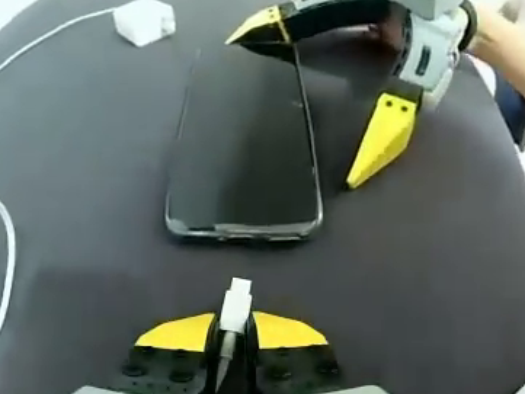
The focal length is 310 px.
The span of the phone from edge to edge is 3 in.
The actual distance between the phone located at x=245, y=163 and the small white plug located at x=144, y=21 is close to 7 in.
